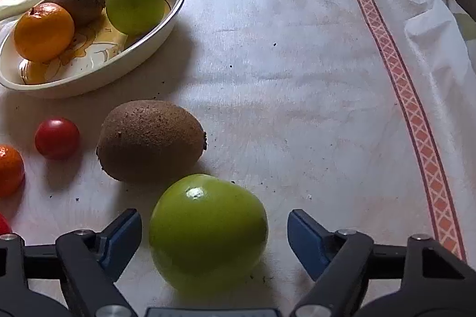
> What displacement of the cloth at (x=334, y=94), in camera-frame left/right, up/down and forward/back, would make it coincide with the green apple at (x=208, y=230)?
a: left by 9 centimeters, then down by 6 centimeters, then back by 11 centimeters b: left by 9 centimeters, then up by 6 centimeters, then back by 11 centimeters c: right by 9 centimeters, then down by 6 centimeters, then back by 11 centimeters d: right by 9 centimeters, then up by 6 centimeters, then back by 11 centimeters
a: left by 9 centimeters, then down by 6 centimeters, then back by 11 centimeters
> Is the green apple under 8 centimeters wide?
a: No b: Yes
b: Yes
